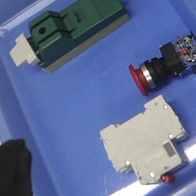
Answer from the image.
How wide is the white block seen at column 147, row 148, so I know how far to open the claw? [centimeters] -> roughly 7.4 cm
